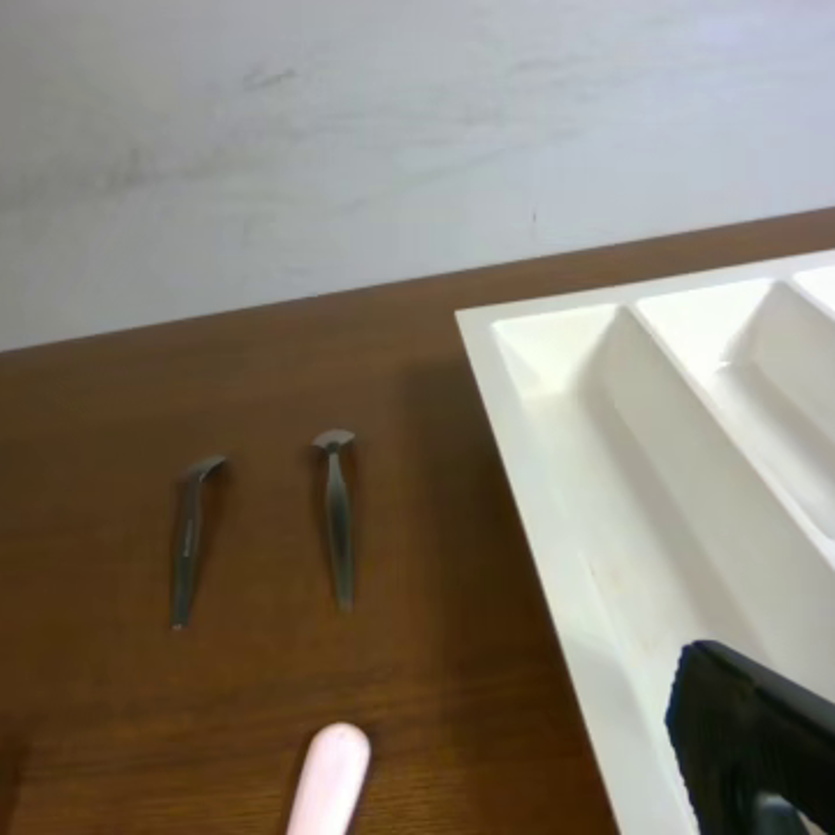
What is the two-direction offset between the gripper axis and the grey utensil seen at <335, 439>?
0.8 cm right and 12.8 cm down.
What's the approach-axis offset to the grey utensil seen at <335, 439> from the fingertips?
31.2 cm.
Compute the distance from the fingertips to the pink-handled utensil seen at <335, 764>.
18.2 cm.
